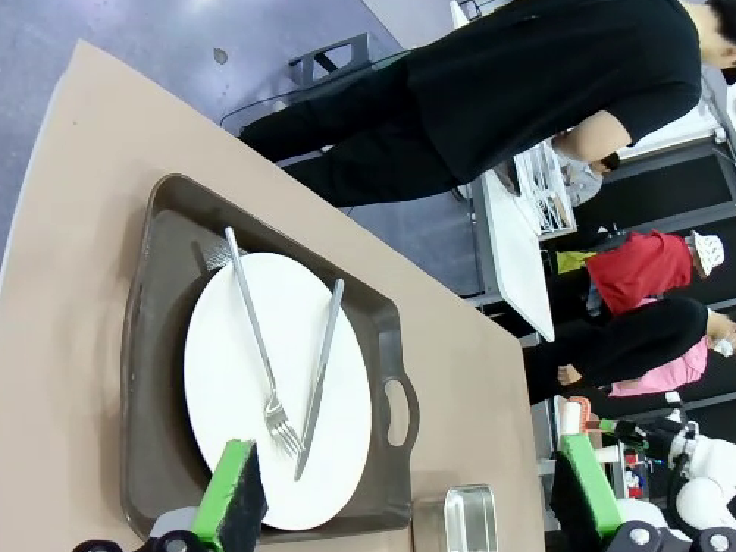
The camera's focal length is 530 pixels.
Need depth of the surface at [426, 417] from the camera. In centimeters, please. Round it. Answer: 74 centimeters.
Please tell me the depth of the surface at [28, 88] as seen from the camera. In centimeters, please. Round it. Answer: 115 centimeters.
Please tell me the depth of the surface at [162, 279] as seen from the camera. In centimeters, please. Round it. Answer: 41 centimeters.
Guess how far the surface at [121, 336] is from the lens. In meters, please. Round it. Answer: 0.37 meters.
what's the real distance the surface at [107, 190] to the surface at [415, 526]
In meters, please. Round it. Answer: 0.53 meters.
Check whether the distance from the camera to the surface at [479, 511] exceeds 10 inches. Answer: Yes.
